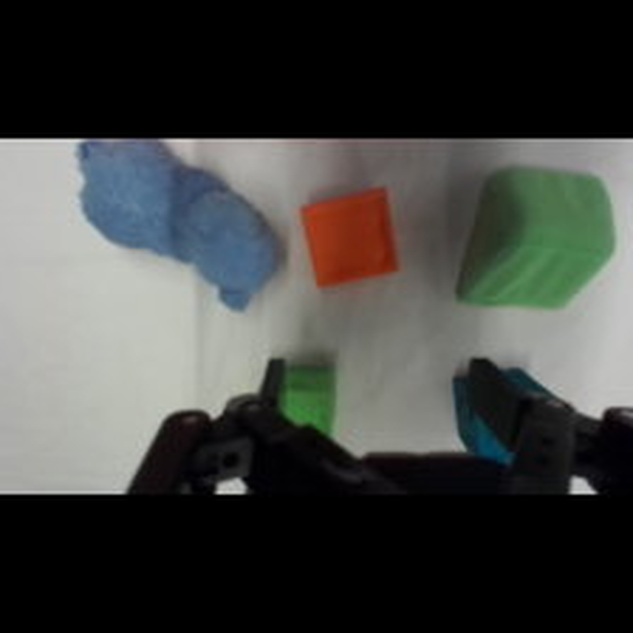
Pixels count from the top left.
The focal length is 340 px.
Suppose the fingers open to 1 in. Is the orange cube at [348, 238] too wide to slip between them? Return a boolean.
true
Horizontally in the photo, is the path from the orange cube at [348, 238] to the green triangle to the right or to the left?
right
